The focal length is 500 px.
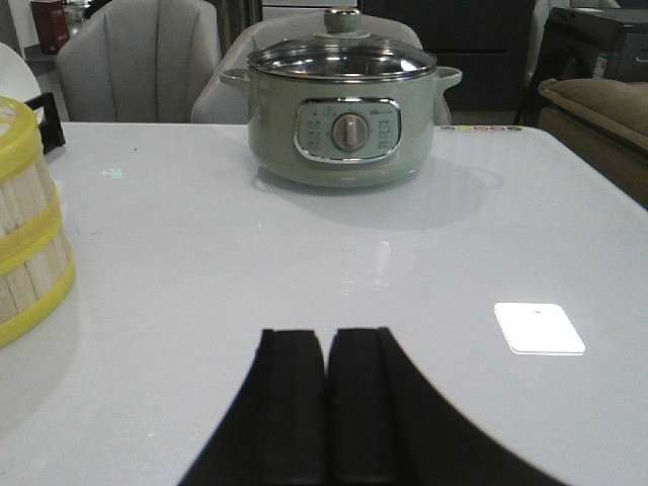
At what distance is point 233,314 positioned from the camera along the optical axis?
0.397 m

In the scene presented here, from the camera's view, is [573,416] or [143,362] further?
[143,362]

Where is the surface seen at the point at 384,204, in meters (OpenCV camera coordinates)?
(0.074, -0.032, 0.584)

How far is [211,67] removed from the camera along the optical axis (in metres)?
1.355

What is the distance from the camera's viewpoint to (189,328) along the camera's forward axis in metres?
0.384

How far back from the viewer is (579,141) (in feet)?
4.657

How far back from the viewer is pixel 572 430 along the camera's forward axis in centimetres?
30.4

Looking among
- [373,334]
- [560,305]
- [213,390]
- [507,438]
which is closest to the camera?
[373,334]

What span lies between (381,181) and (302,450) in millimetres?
532

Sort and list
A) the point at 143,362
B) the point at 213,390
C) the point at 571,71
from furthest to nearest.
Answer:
1. the point at 571,71
2. the point at 143,362
3. the point at 213,390

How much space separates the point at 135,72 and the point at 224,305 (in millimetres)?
1312

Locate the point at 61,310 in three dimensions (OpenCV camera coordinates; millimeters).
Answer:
(-209, 64, 405)

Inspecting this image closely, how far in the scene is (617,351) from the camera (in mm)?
364

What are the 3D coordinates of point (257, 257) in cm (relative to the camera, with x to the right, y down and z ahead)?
(-6.0, 2.5, 47.4)

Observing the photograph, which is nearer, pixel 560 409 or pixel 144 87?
pixel 560 409

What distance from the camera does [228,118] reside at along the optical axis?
3.111 feet

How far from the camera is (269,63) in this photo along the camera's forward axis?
0.587m

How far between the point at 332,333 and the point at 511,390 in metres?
0.127

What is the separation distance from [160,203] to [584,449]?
18.78 inches

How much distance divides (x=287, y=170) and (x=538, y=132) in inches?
19.00

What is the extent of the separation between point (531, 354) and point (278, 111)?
1.197 ft

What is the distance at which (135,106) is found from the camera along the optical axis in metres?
1.512

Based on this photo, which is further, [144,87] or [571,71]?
[571,71]
